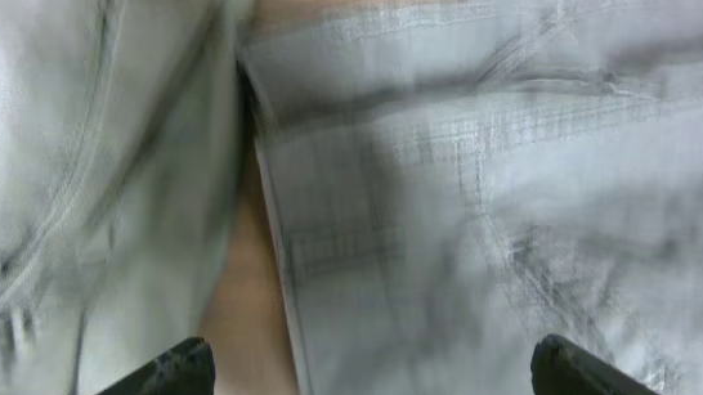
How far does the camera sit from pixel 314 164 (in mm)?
200

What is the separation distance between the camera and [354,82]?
0.704 feet

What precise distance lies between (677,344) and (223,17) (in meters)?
0.291

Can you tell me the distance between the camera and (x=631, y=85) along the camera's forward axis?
0.251 meters

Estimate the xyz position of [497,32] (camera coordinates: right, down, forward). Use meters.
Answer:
(0.086, -0.096, 0.242)

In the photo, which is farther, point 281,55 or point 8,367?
point 281,55

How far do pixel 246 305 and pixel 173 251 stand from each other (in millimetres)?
42

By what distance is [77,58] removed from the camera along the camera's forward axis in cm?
14.6

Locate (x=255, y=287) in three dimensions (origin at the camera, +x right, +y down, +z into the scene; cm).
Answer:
(-4.3, 4.0, 18.8)

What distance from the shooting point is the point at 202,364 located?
0.299 ft

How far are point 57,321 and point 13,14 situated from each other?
10.1 centimetres

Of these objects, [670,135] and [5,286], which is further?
[670,135]

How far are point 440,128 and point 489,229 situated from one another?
2.31 inches

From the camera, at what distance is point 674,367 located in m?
0.220

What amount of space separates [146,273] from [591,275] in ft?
0.718

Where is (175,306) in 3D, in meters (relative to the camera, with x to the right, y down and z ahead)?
(-0.066, 0.041, 0.159)

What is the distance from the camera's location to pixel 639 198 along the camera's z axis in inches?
9.34

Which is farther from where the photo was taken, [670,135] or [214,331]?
[670,135]

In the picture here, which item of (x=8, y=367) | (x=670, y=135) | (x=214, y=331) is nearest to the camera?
(x=8, y=367)

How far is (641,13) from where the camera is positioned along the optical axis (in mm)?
269

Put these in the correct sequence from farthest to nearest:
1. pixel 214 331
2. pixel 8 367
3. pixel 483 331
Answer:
pixel 483 331, pixel 214 331, pixel 8 367

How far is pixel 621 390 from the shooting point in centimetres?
6.3

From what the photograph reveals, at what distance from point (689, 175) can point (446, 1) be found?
0.609 feet
